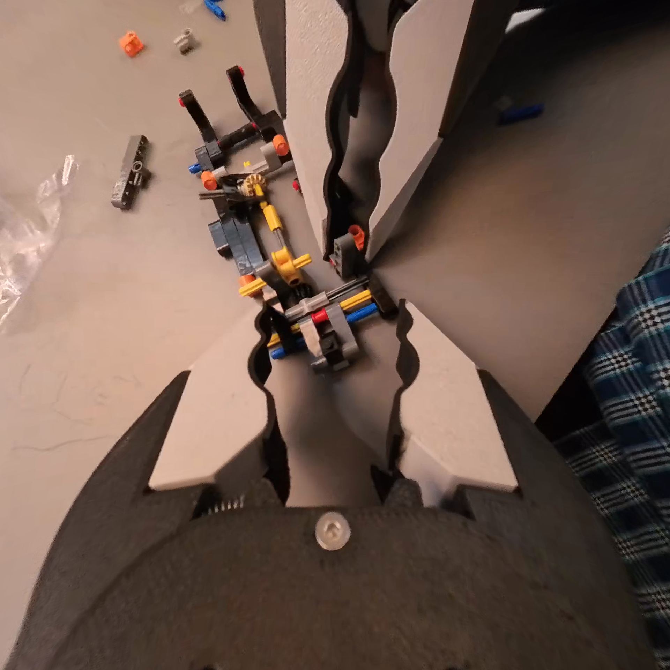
Find the depth of the spot at (521, 30). Report lengths in mm.
=> 186 millimeters
Estimate the distance from the camera to the spot at (382, 439). Report lengths in mm.
=> 138 millimeters
Need depth of the spot at (433, 406) from the camera. Report lengths in mm.
=> 78 millimeters
what's the real distance the spot at (521, 30) to the spot at (382, 439)
Report lengths in mm.
=> 276 millimeters
What's the range from the camera to the spot at (88, 291) in mm?
=> 176 millimeters
Of the spot at (358, 167) and the spot at (192, 54), which lies nearer to the camera?
=> the spot at (358, 167)
What's the range from the camera to the spot at (178, 59) in mm?
=> 214 millimeters
